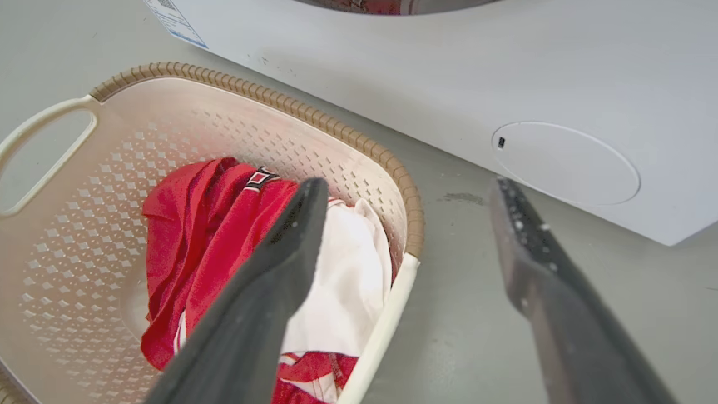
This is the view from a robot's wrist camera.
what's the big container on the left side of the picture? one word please basket
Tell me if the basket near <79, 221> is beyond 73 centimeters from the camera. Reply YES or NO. NO
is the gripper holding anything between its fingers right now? no, it's empty
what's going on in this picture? a gripper with two dark fingers is reaching over a pale plastic basket of red and white clothes, next to a white appliance on a grey floor.
